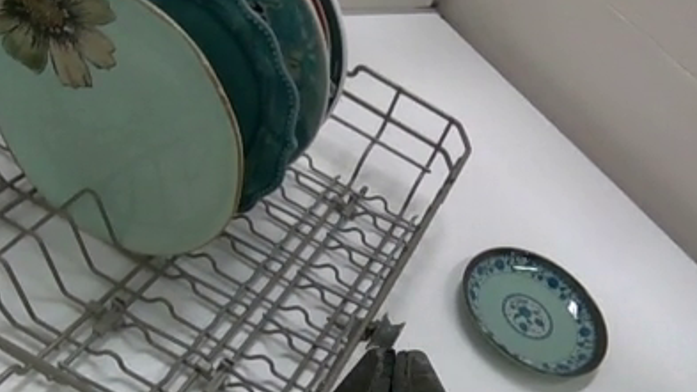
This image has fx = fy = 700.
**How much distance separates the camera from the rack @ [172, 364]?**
468 millimeters, roughly.

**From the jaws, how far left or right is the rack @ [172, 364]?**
Should be 161 millimeters left.

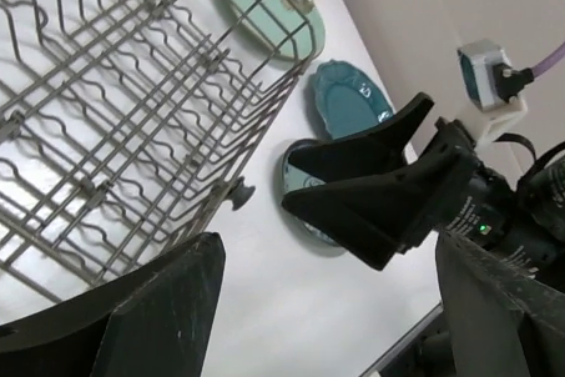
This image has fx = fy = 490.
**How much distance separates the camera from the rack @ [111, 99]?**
466 millimeters, roughly.

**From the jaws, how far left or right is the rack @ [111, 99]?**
Should be 219 millimeters left.

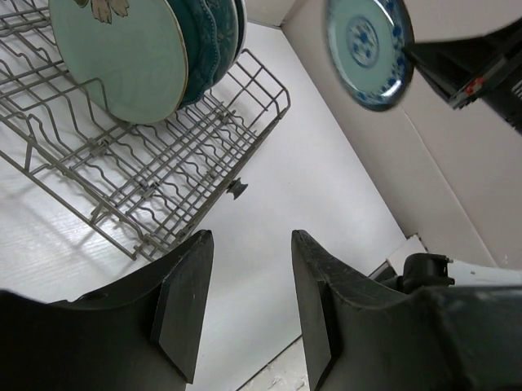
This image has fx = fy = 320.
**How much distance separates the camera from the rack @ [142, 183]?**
428 millimeters, roughly.

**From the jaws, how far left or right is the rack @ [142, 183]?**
Should be 156 millimeters left.

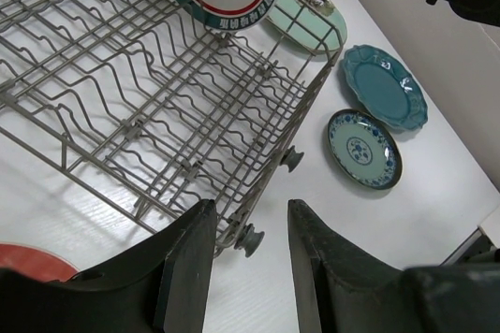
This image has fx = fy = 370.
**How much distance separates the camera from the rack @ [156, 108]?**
458 millimeters, roughly.

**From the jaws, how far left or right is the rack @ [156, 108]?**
Should be 128 millimeters left.

